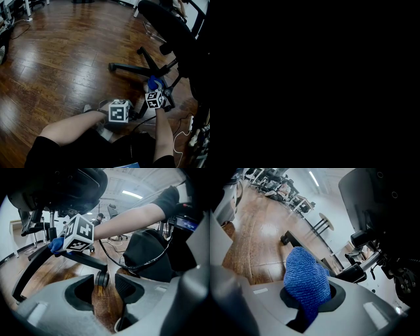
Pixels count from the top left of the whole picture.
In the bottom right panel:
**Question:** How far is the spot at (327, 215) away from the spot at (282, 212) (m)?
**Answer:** 2.539m

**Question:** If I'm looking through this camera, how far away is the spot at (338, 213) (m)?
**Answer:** 2.249m

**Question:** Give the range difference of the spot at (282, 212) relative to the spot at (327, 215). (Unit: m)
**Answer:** -1.730m

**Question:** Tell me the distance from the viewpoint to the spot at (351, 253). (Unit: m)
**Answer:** 1.040m

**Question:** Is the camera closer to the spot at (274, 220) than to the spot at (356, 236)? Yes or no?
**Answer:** no

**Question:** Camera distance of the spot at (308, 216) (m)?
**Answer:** 2.606m

